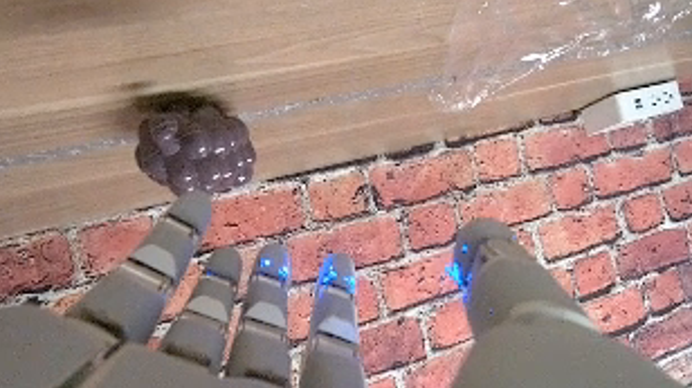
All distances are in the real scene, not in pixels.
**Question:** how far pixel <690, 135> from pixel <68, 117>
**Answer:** 1079 millimeters.

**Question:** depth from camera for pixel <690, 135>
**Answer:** 1009 millimeters.

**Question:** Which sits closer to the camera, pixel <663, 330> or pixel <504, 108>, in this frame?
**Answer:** Pixel <504, 108>.

